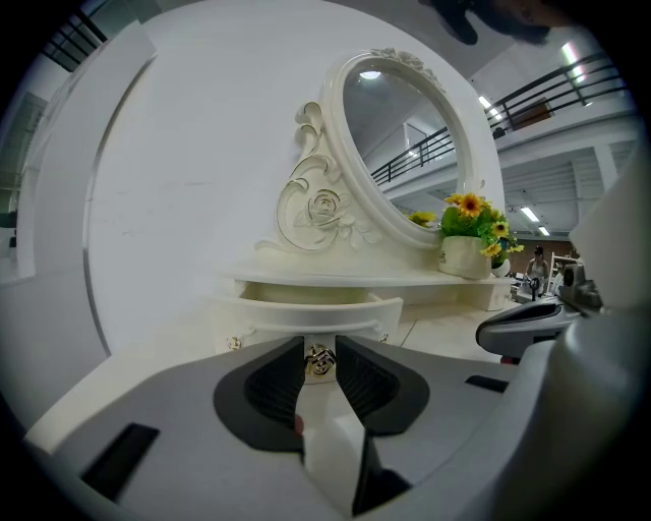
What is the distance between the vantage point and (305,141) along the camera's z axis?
256 millimetres

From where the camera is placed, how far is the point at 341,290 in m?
0.192

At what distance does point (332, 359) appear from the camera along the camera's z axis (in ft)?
0.351

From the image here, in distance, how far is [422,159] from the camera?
3.730m

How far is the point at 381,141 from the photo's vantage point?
155.21 inches

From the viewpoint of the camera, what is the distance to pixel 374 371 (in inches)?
2.61

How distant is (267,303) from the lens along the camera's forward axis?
0.109 metres

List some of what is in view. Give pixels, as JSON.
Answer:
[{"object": "ornate oval mirror", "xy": [407, 153]}]

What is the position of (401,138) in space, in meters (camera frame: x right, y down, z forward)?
(2.408, -3.765, 3.730)

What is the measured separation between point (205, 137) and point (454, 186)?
4.128 m

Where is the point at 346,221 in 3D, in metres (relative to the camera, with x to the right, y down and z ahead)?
(0.043, -0.074, 0.286)

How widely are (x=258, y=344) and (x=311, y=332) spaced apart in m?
0.039

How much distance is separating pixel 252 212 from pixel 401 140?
18.335 feet

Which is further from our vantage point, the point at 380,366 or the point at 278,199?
the point at 278,199

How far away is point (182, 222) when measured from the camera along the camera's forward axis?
304mm

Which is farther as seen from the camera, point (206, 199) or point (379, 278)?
point (206, 199)

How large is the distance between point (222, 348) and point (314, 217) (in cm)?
22.7

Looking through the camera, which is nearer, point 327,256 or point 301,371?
point 301,371
